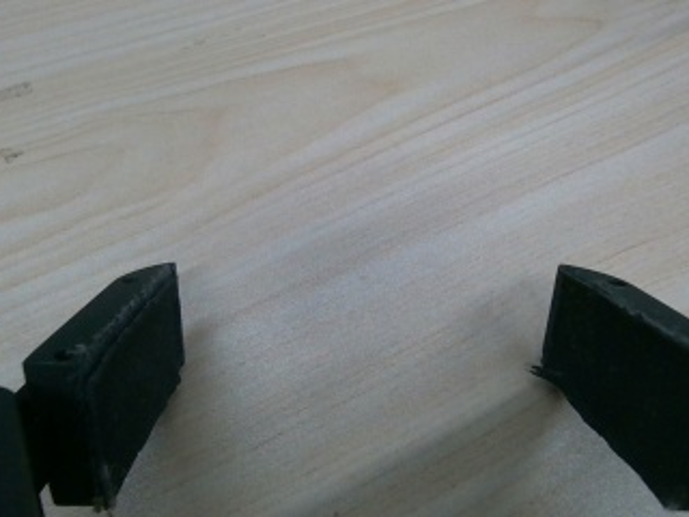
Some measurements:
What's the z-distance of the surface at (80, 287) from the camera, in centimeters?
about 11.7 centimeters

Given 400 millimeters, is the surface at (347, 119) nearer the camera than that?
yes

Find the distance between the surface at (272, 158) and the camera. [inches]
about 5.4 inches

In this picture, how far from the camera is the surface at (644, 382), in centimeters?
about 7.2 centimeters

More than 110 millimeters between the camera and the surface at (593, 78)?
yes

